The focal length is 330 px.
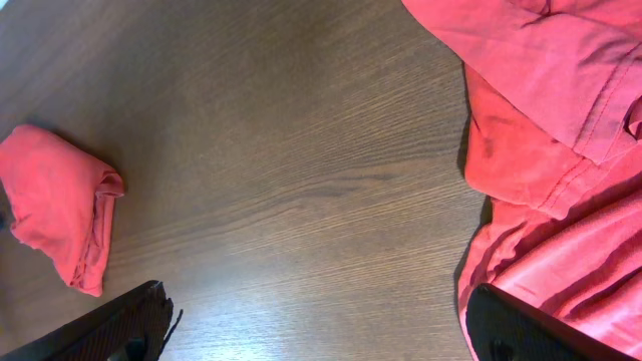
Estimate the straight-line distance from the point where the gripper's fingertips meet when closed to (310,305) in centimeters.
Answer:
27.9

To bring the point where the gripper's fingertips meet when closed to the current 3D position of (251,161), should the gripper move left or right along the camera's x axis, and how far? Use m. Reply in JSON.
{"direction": "left", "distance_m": 0.072}

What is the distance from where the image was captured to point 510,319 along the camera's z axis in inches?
2.97

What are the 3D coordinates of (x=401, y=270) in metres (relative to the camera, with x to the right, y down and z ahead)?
(0.079, 0.086, 0.307)

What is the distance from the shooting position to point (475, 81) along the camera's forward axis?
25.1 centimetres

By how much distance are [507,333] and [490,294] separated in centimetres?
1.0

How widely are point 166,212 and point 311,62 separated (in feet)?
0.875

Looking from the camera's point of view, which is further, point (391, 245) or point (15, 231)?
point (15, 231)

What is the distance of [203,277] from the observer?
41.1 centimetres

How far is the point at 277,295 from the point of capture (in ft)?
1.214

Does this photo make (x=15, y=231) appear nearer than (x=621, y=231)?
No

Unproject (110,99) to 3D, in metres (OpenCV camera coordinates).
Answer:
(-0.271, -0.104, 0.423)

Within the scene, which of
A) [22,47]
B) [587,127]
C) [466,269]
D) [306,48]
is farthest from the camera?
[22,47]

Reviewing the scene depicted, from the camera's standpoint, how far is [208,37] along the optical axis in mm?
347

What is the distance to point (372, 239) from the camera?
0.313 meters

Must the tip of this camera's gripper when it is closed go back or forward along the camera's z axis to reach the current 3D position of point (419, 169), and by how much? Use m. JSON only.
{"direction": "forward", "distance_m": 0.190}

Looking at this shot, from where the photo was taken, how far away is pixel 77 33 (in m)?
0.427

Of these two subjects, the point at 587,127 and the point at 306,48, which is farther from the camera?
the point at 306,48

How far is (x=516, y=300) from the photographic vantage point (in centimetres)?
8.0

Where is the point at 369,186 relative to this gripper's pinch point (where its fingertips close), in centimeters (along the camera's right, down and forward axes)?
(4.8, -2.9, 21.0)

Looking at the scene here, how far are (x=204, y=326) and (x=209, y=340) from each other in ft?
0.066

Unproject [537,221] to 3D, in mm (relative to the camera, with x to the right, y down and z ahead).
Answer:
(170, 32, 250)

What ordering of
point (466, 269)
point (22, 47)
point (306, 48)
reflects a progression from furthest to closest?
point (22, 47), point (306, 48), point (466, 269)

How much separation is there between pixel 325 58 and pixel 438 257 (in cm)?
20.8

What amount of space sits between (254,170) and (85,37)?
302 mm

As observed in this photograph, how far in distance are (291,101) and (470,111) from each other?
0.163 meters

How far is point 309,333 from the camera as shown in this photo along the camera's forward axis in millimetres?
362
